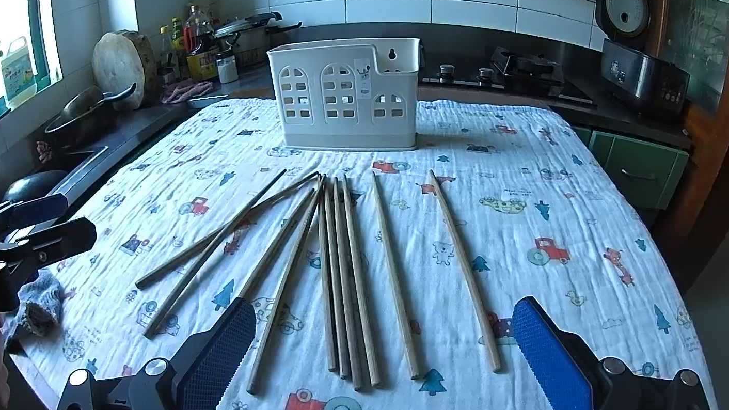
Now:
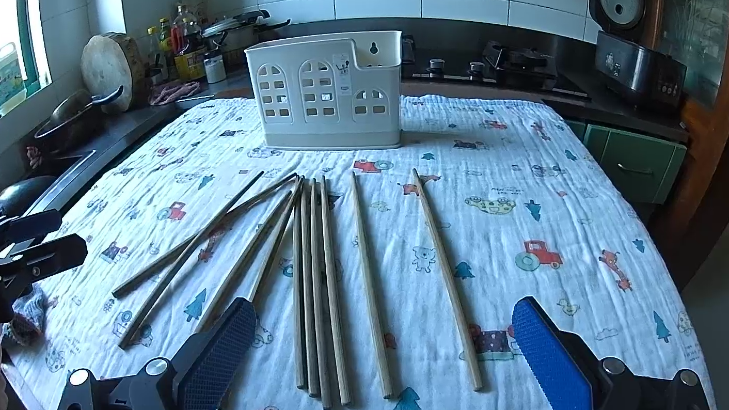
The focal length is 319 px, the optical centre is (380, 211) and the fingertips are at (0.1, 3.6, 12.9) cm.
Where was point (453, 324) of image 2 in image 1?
[472, 312]
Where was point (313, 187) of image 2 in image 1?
[335, 185]
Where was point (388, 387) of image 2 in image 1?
[415, 369]
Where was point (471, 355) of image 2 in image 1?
[490, 339]
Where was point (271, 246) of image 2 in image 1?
[297, 239]
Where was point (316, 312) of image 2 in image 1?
[344, 301]
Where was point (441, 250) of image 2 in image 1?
[459, 245]
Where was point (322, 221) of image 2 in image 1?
[346, 217]
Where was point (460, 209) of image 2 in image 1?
[475, 208]
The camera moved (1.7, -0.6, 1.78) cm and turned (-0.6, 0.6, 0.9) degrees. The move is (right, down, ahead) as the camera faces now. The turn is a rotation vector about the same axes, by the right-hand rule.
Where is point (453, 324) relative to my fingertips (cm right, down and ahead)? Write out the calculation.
Match in image 1: (472, 312)
Lens distortion: too large to triangulate
Depth ≈ 20.3 cm
Right of the camera ≈ 4.9 cm
Down from the camera ≈ 7.6 cm
Offset = (right, down, depth) - fingertips = (4.9, 7.6, 20.3) - (0.1, 3.6, 12.9) = (4.8, 4.0, 7.4) cm
Between the fingers? no
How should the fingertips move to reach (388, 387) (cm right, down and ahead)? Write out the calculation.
Match in image 1: (415, 369)
Lens distortion: too large to triangulate
Depth ≈ 16.3 cm
Right of the camera ≈ 0.5 cm
Down from the camera ≈ 10.1 cm
Offset = (right, down, depth) - fingertips = (0.5, 10.1, 16.3) - (0.1, 3.6, 12.9) = (0.4, 6.5, 3.4) cm
Between the fingers? no
